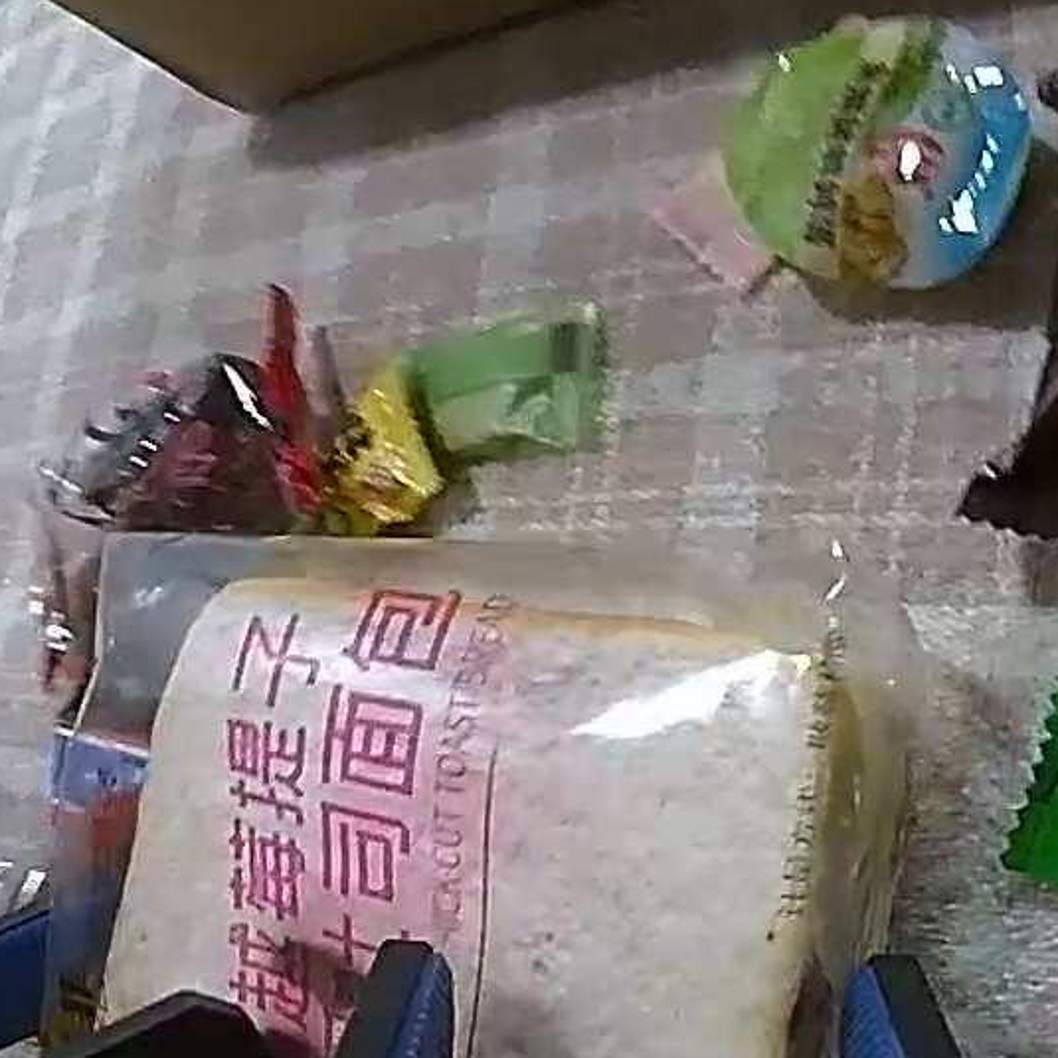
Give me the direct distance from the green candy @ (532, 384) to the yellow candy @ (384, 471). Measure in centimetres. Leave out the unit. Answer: 2.9
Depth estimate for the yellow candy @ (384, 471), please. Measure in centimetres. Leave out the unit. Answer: 20.2
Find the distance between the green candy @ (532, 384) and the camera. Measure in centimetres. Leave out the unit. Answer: 19.8
